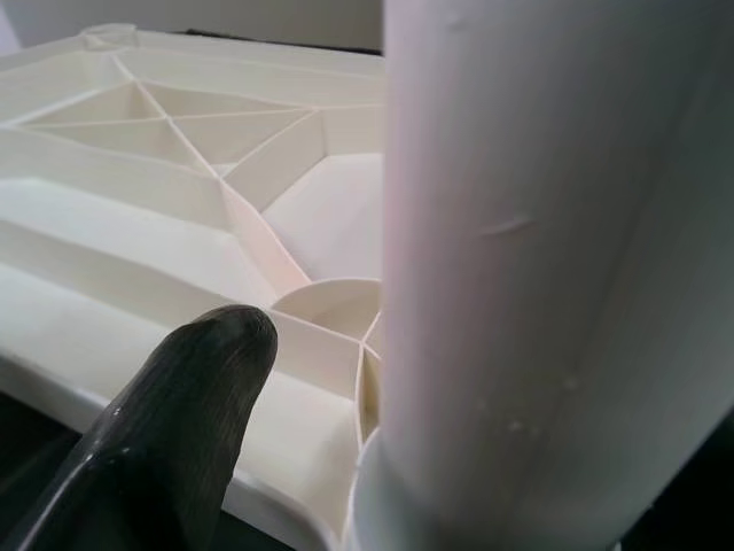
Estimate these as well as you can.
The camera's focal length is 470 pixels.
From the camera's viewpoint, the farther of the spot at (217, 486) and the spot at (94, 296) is the spot at (94, 296).
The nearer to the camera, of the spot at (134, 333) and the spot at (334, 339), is the spot at (334, 339).
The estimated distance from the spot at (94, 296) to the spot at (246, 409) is 122 millimeters.
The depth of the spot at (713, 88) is 40 millimeters.
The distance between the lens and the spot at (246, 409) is 81 millimeters.
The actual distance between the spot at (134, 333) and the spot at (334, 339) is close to 77 millimeters.
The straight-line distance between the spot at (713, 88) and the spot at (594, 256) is 18 millimeters.
